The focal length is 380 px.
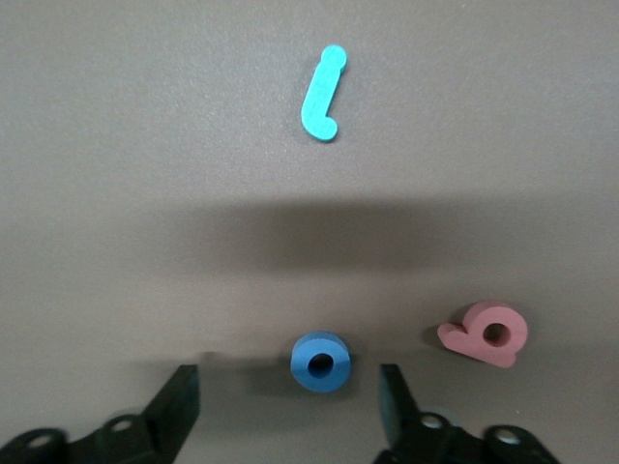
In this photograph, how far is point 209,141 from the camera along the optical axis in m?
0.148

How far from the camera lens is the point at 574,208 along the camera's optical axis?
0.497 feet

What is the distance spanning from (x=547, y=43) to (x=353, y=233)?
10.3cm

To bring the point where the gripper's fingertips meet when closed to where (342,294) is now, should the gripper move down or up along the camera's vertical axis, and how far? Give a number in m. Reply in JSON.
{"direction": "up", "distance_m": 0.038}

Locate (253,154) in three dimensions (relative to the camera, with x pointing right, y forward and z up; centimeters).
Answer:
(-2.3, 14.8, 3.2)

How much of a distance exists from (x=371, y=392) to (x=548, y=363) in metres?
0.079

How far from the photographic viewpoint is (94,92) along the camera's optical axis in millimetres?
144

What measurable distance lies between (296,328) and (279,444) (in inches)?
2.28

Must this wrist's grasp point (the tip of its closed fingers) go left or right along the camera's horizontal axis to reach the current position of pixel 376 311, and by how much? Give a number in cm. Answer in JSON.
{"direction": "right", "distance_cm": 3.8}

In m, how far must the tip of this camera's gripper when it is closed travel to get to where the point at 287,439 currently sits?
0.032

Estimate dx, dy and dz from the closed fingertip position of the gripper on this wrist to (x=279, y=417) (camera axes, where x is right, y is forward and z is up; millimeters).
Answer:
(-5, 6, -20)

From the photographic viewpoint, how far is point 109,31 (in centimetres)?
14.0

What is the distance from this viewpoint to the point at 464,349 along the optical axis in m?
0.156

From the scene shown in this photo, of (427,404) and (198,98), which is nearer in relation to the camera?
(198,98)

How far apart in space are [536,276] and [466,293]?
3.0 centimetres

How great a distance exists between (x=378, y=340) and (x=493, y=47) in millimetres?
125

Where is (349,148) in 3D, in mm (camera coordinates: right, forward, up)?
(15, 148, 35)

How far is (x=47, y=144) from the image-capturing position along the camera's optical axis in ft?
0.485

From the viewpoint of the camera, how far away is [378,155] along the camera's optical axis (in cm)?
14.8

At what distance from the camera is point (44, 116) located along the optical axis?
146mm

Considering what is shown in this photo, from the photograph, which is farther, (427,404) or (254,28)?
(427,404)

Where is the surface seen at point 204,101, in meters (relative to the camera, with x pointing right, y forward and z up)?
(-0.042, 0.145, 0.052)

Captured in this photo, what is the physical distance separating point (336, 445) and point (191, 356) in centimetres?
7.8

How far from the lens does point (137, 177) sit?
0.493 feet
